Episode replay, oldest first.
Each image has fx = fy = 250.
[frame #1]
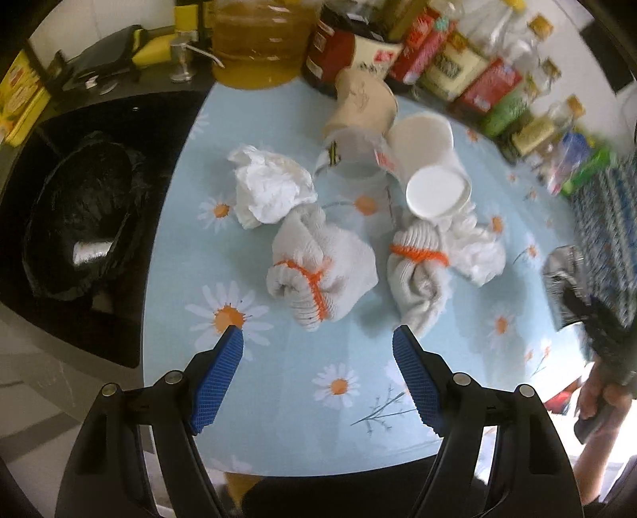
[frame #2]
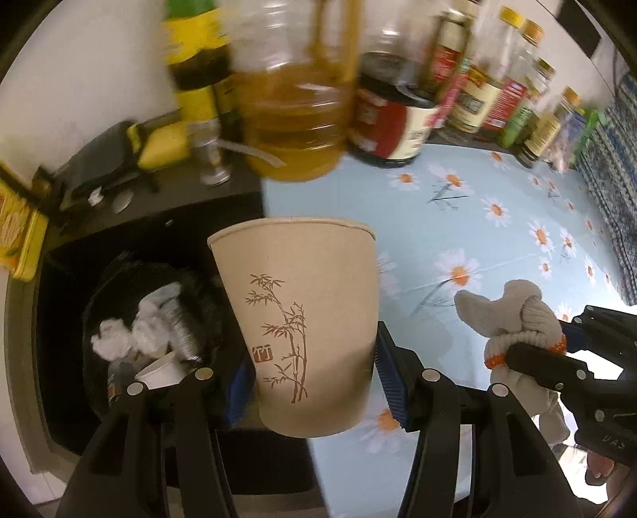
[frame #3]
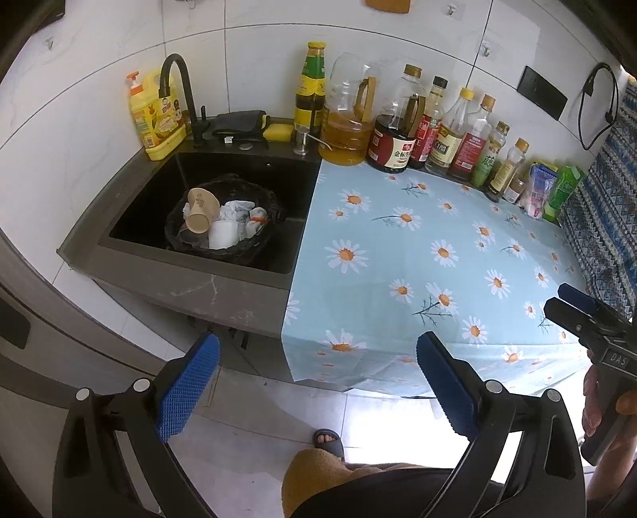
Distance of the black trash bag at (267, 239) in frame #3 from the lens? about 19 in
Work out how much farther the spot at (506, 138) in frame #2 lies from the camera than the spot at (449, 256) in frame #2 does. about 3 in
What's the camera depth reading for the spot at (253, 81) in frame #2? about 6 in
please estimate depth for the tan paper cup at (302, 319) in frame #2 about 3 in
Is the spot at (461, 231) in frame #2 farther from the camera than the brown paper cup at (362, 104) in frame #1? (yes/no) yes
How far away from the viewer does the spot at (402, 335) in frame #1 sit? about 4 in
